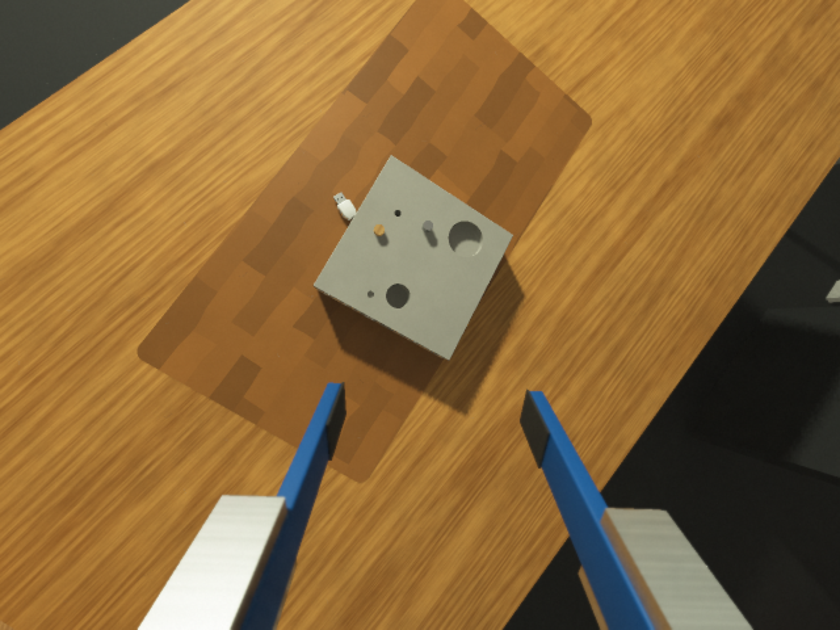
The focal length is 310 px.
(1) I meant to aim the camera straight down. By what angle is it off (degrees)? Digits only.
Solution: 12
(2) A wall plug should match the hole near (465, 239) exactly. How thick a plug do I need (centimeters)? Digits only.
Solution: 4.4
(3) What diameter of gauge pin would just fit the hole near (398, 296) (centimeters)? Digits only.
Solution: 2.9
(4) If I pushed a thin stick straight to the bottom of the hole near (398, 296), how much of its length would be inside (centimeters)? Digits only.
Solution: 1.9
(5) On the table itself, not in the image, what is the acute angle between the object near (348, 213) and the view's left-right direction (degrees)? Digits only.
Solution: 55
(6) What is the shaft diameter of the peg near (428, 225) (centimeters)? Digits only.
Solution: 1.2
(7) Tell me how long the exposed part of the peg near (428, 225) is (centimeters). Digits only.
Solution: 0.9
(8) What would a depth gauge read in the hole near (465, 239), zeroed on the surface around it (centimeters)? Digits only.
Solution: 1.1
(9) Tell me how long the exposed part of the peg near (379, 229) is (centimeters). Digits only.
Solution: 0.6
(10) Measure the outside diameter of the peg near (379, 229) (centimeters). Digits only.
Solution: 1.2
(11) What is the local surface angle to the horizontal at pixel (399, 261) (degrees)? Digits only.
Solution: 0
